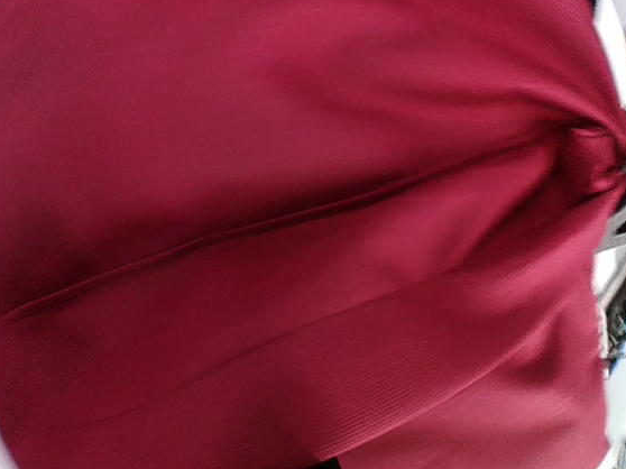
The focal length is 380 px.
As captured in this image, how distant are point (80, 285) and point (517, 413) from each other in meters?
0.157

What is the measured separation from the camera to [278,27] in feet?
0.325

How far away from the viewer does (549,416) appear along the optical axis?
11.7cm

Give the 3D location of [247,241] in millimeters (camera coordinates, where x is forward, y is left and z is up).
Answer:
(109, 19, -2)

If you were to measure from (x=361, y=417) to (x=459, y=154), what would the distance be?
3.22 inches

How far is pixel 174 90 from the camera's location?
99 millimetres

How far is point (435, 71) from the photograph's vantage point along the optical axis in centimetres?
10.3

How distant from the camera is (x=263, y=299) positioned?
0.322 feet

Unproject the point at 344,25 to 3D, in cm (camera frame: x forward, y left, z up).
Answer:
(10.1, -1.0, 6.1)

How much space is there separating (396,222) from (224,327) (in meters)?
0.054

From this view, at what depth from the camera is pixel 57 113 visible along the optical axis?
9.5 cm

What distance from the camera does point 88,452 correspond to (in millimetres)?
83

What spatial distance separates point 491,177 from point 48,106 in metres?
0.140

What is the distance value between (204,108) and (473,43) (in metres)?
0.084

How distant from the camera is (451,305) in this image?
10.1 cm

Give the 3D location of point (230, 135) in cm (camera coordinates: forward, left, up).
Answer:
(10.4, 2.3, 2.8)

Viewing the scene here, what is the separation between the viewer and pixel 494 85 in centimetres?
10.4

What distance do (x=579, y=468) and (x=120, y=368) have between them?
19.5 centimetres
